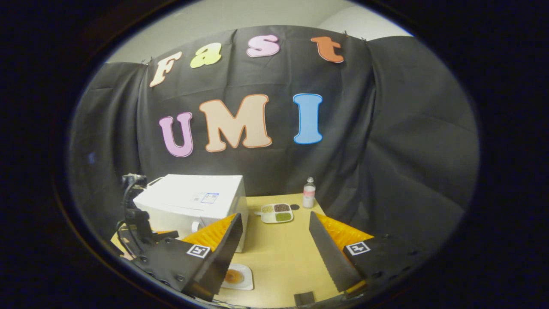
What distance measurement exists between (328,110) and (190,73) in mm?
852

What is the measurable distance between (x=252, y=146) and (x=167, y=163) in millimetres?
562

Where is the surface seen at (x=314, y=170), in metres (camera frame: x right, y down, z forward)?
(0.221, 0.077, 0.750)

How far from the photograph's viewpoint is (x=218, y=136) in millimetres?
675

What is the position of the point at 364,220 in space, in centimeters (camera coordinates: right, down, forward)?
(61.3, 48.5, 69.4)

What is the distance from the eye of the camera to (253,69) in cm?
58.3

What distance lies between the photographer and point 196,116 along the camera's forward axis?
0.630 metres

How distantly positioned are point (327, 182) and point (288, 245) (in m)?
0.489

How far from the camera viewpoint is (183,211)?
30.9 cm

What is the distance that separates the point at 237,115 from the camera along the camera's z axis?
0.645 m

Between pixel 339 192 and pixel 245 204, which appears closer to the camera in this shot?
pixel 245 204

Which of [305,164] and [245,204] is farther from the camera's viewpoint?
[305,164]

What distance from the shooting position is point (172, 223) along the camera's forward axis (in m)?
0.314

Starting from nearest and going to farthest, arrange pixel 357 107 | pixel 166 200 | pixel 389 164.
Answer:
pixel 166 200
pixel 389 164
pixel 357 107

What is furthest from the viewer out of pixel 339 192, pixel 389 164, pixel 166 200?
pixel 339 192

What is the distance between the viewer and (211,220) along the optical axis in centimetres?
30.4

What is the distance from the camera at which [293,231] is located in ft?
1.662

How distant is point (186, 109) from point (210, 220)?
673 millimetres

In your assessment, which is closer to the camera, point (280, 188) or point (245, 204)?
point (245, 204)

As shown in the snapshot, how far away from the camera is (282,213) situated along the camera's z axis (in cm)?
62.1

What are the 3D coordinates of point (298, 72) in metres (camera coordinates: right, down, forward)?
(0.127, -0.521, 0.592)

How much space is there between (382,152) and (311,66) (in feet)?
2.217

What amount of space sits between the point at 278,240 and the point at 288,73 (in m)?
0.895
